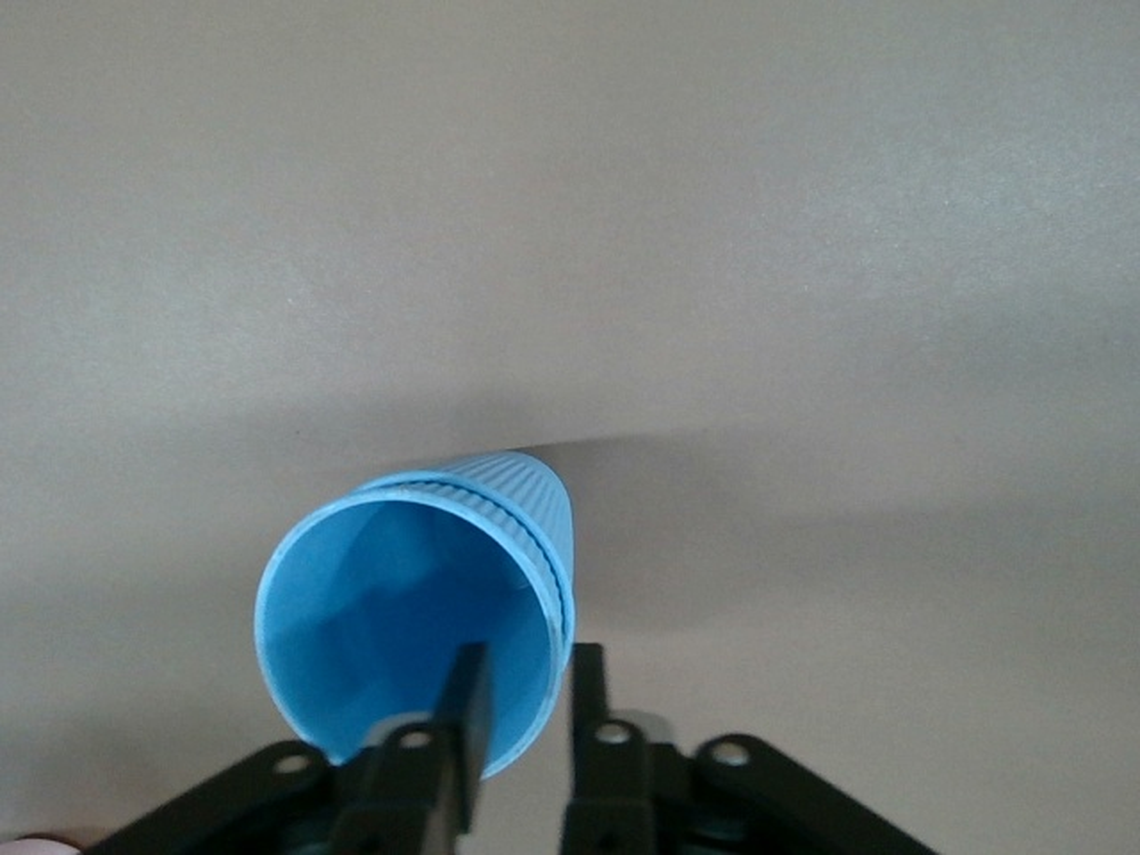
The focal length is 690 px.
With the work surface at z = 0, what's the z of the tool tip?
about 13.5 cm

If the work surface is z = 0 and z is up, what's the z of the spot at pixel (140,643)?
about 0.0 cm

